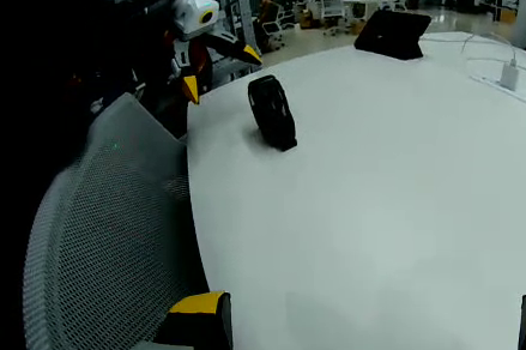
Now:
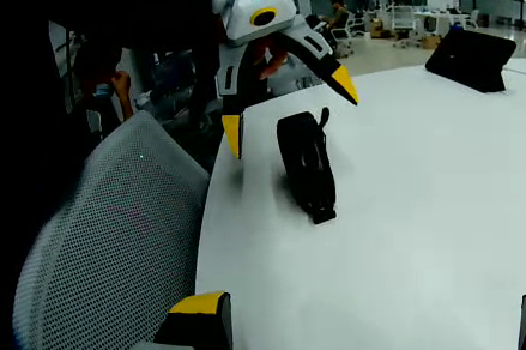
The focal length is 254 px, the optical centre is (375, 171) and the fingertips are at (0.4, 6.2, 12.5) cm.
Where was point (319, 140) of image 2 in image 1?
[281, 93]
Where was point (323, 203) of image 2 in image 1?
[287, 138]
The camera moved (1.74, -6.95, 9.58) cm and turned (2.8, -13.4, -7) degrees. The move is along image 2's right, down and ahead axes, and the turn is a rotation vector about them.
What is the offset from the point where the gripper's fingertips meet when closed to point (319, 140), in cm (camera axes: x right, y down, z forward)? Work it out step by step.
Match in image 1: (281, 93)
Lens distortion: too large to triangulate
Depth by eye ~ 25.6 cm
Right of the camera ~ -5.8 cm
Down from the camera ~ -3.1 cm
Offset = (right, down, depth) - fingertips = (-5.8, -3.1, 25.6) - (0.4, 6.2, 12.5) = (-6.2, -9.3, 13.1) cm
Between the fingers? no
